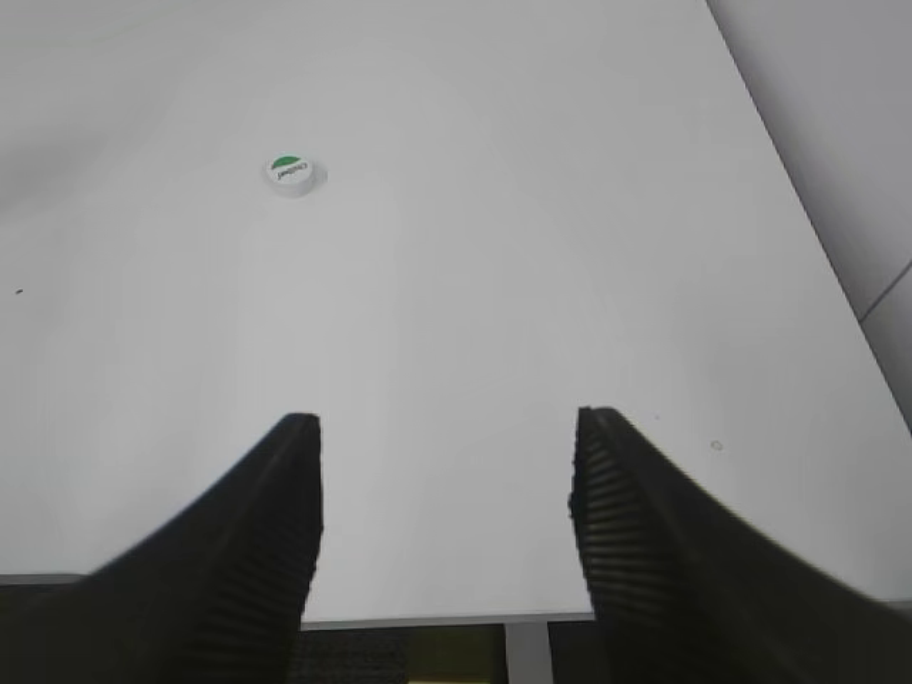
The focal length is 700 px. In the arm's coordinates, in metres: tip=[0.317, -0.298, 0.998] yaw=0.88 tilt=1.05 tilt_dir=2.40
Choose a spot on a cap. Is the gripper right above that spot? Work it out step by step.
Cap: at (295, 171)
Going straight down, the gripper lands at: (391, 679)
Gap right in the image ≈ -0.078 m
Gap up in the image ≈ 0.304 m
Image right, in the arm's axes = (cos(yaw), sin(yaw)) = (cos(0.88), sin(0.88)) = (0.637, 0.771)
Image up, in the arm's axes = (-sin(yaw), cos(yaw)) = (-0.771, 0.637)
Move = gap right × image right + gap up × image up = -0.078 × (0.637, 0.771) + 0.304 × (-0.771, 0.637) = (-0.284, 0.134) m
Goal = tip + move = (0.317, -0.298) + (-0.284, 0.134) = (0.033, -0.164) m
Distance to move = √((-0.284)² + 0.134²) = 0.314 m
Lined up (within 0.02 m)? 0.314 ≥ 0.02, so no
